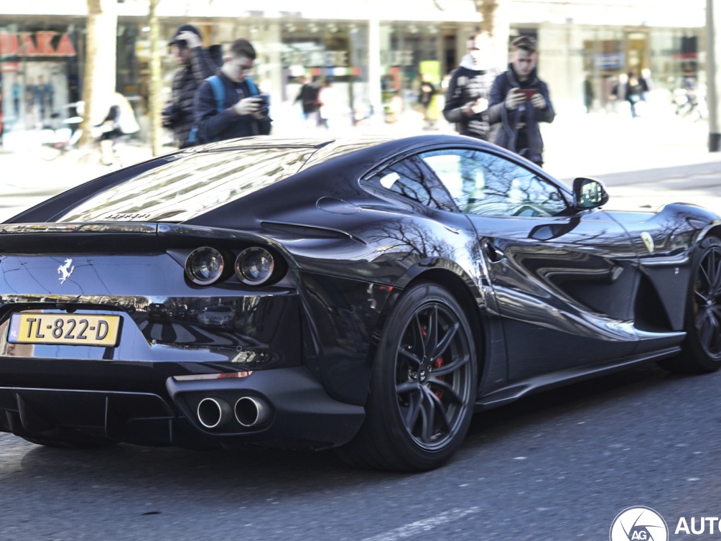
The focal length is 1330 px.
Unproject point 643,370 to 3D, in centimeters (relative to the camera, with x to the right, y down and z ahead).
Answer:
(147, 52, 691)

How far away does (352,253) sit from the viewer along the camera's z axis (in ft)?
15.2

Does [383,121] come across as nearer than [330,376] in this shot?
No

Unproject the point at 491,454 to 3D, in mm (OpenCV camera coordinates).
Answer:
(511, 717, 5197)

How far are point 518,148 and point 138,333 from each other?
6.32 m

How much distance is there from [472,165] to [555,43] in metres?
39.4

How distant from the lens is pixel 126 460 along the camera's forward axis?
17.7 ft

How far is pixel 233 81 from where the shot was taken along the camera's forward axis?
8.93 meters

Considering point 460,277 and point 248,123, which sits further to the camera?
point 248,123

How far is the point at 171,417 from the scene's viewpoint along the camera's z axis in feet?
14.7

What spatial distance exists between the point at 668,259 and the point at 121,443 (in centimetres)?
267

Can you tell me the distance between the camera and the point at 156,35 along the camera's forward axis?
16327mm

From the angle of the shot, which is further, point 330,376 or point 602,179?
point 602,179

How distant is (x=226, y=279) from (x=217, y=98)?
457 cm

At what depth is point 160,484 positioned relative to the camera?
16.3 feet

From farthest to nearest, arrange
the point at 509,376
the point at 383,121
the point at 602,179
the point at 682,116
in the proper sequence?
the point at 682,116 > the point at 383,121 > the point at 602,179 > the point at 509,376

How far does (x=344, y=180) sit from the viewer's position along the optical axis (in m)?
5.03

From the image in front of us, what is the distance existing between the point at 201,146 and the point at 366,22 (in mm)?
31626

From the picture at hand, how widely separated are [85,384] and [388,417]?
1.04 metres

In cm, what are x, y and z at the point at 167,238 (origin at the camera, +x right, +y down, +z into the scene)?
(-65, -11, 449)

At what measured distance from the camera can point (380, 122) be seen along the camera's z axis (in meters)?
34.5

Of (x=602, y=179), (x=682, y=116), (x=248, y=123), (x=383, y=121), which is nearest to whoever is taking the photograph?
(x=248, y=123)

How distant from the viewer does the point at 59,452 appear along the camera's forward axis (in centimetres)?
557
